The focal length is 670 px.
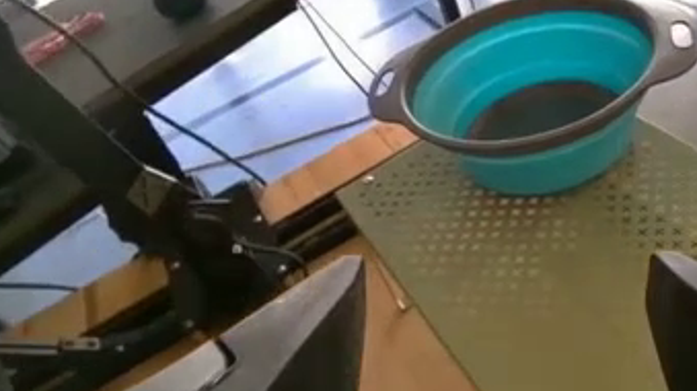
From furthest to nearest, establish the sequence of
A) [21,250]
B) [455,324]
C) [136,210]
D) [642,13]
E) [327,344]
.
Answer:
[21,250] → [136,210] → [642,13] → [455,324] → [327,344]

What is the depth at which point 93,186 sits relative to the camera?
0.63 m

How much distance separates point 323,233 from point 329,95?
6.960 ft

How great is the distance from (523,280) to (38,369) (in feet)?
1.71

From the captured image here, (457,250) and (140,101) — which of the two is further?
(140,101)

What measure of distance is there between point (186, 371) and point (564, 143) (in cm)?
37.3

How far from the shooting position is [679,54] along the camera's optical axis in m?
0.41

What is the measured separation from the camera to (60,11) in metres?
1.35

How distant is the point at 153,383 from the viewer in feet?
0.22

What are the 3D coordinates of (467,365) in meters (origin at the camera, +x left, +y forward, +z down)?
(-0.073, 0.398, 0.102)

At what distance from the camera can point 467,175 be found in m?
0.52

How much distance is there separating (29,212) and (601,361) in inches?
32.68

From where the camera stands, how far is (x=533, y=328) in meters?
0.40

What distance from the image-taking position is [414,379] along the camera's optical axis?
59.4 cm

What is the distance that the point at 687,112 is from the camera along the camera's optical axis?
1970 millimetres

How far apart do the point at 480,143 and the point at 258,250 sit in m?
0.39

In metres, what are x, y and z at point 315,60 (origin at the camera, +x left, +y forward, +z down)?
(0.142, 3.131, -0.630)

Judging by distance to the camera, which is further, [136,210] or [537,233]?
[136,210]

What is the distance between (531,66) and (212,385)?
0.53 meters

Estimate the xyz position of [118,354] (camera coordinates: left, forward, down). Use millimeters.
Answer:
(235, 744, 165)

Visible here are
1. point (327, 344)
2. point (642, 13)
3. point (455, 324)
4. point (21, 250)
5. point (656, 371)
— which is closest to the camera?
point (327, 344)

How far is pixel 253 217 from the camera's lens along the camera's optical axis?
2.657ft

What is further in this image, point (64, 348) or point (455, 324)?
point (64, 348)
